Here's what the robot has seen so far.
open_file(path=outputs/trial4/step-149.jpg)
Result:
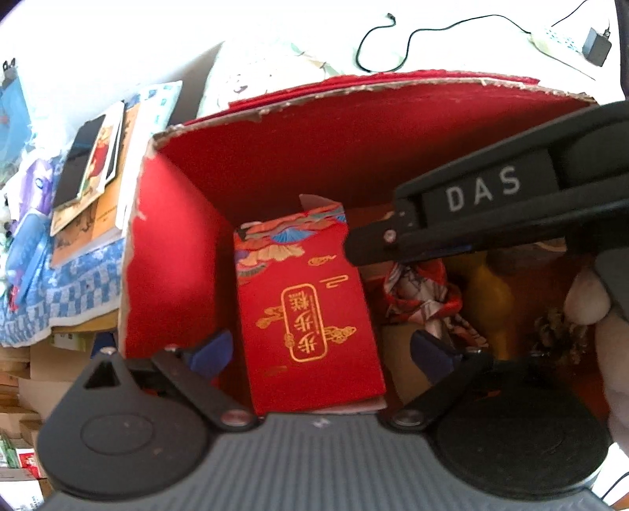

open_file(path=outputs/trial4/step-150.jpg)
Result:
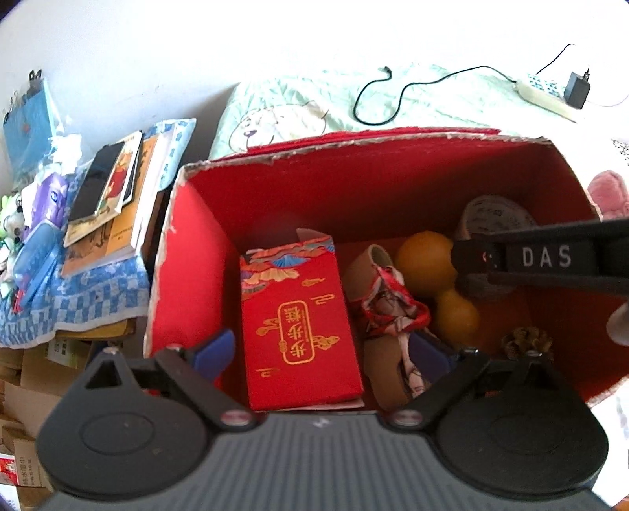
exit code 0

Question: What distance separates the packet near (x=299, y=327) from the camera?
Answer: ~18.8 cm.

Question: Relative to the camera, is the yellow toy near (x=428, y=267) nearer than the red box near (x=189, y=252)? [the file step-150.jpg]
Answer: No.

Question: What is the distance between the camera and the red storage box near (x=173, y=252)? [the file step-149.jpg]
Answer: ~13.6 cm.

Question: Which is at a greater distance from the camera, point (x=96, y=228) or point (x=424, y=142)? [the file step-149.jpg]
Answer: Point (x=96, y=228).

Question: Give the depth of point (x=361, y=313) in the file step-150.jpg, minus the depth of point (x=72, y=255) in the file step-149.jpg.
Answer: -5.7 cm.

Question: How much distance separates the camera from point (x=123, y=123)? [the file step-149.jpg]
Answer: ~30.5 cm.

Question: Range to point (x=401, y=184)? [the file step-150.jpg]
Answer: ~19.5 cm.

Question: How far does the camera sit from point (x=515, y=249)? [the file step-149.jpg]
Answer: ~15.7 cm.

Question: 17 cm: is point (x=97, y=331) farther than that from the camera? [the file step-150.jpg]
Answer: Yes.

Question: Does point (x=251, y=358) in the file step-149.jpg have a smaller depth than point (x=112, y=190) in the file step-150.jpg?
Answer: Yes.

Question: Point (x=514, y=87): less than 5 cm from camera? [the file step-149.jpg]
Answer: No.

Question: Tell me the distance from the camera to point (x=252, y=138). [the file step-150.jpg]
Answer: ~35.9 cm.

